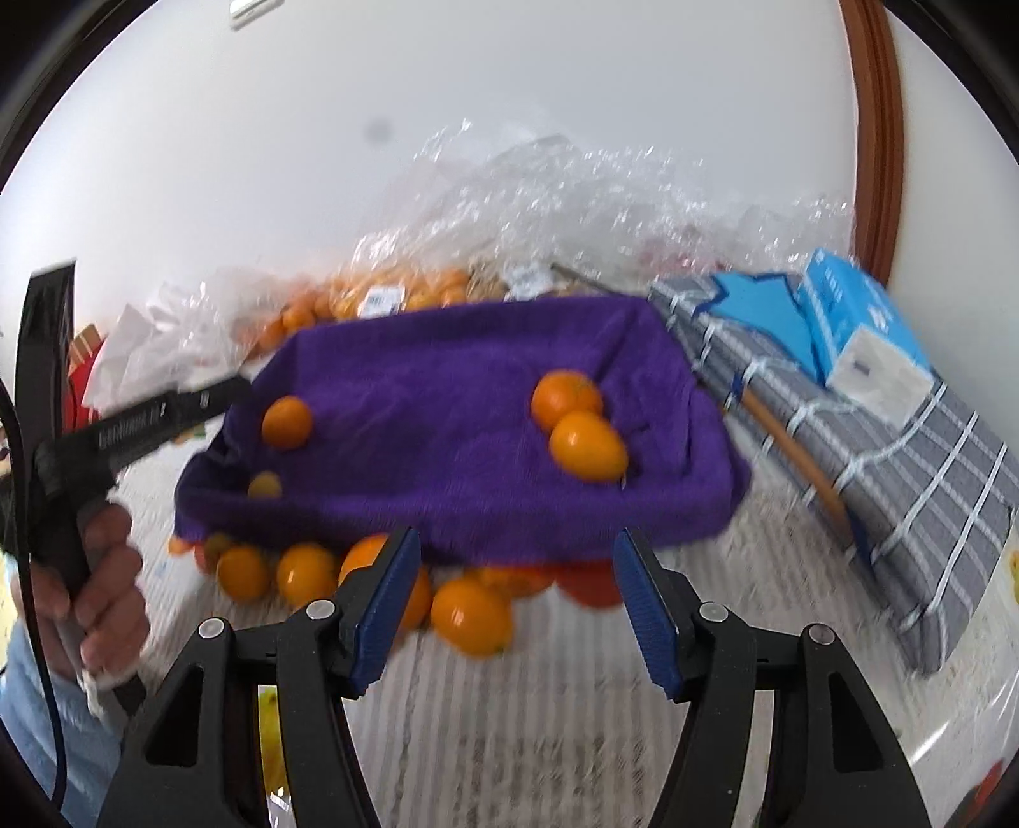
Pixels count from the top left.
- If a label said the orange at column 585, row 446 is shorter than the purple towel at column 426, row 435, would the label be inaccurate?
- no
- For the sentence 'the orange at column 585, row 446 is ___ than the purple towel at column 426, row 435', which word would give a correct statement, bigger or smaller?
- smaller
